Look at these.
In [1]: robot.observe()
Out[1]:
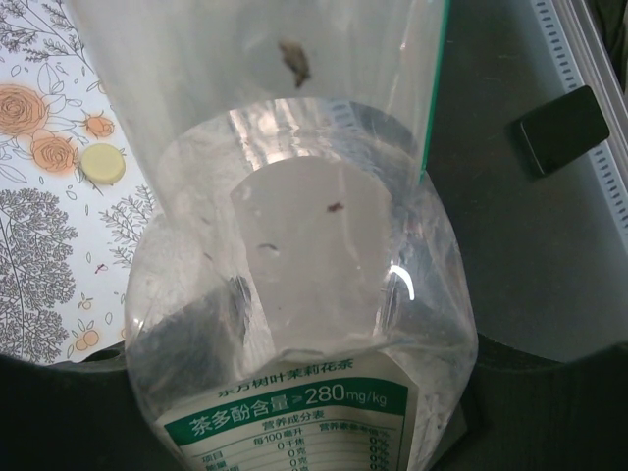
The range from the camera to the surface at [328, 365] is 7.6 centimetres.
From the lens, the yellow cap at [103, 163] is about 29.7 centimetres away.
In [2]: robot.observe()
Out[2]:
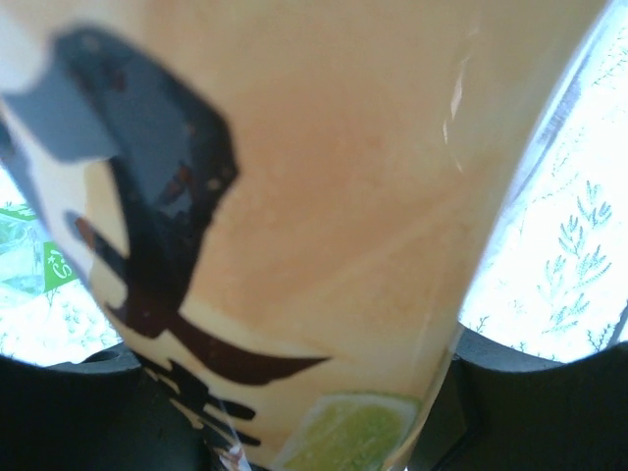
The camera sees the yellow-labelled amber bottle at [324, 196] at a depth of 5.0 centimetres.
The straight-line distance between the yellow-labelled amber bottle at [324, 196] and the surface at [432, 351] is 3.6 centimetres.
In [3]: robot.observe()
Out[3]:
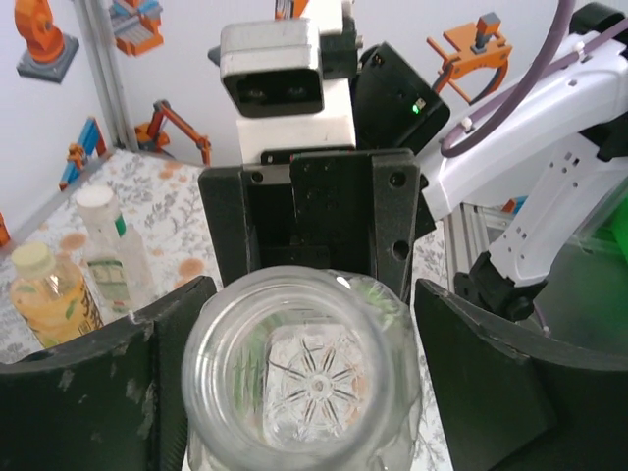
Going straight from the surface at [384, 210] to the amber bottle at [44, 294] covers 34.3 centimetres.
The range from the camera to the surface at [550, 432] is 6.6 centimetres.
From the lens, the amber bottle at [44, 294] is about 35.6 centimetres away.
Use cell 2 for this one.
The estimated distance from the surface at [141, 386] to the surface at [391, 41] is 6.4 centimetres.
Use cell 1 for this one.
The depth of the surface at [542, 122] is 49.1 centimetres.
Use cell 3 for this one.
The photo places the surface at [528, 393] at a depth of 6.9 centimetres.
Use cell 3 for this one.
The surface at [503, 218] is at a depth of 81.2 centimetres.
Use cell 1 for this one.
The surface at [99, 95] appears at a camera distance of 30.6 centimetres.
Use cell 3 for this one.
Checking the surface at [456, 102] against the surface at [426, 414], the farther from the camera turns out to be the surface at [456, 102].
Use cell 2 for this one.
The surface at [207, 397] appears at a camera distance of 6.9 centimetres.
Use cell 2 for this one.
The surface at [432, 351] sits 6.7 centimetres from the camera.
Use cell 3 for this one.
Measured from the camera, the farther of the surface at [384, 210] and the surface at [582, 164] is the surface at [582, 164].
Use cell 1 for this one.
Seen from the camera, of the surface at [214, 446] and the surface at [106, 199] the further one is the surface at [106, 199].
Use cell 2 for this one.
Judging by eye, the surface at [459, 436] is 6.8 centimetres from the camera.
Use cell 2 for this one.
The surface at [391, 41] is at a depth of 4.3 centimetres.
